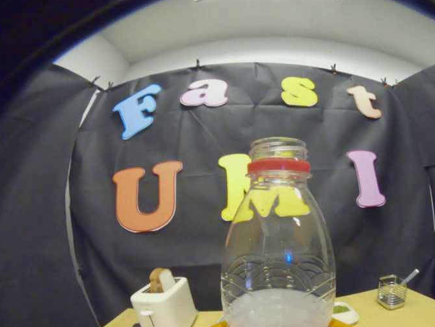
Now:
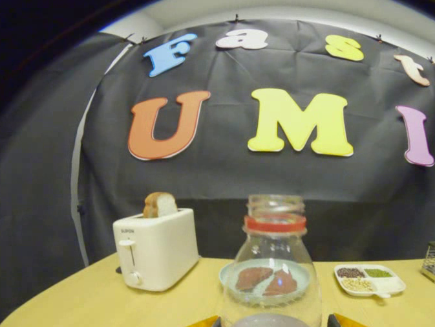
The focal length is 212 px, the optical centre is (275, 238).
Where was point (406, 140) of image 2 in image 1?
[358, 185]
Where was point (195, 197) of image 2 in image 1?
[185, 265]
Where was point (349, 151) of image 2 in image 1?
[307, 211]
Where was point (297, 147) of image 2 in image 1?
[262, 212]
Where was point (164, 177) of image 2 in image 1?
[155, 247]
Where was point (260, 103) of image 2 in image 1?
[226, 171]
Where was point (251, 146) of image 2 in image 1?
[224, 217]
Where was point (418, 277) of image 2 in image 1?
[373, 306]
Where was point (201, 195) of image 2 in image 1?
[190, 263]
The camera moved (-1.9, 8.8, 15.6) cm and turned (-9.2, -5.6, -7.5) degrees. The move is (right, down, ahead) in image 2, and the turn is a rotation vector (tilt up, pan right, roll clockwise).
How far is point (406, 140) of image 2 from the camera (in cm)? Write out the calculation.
Same point in image 1: (358, 185)
Lens distortion: too large to triangulate
Depth ≈ 61.9 cm
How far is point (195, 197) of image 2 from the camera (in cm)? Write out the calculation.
Same point in image 1: (185, 265)
Lens distortion: too large to triangulate
Depth ≈ 59.5 cm
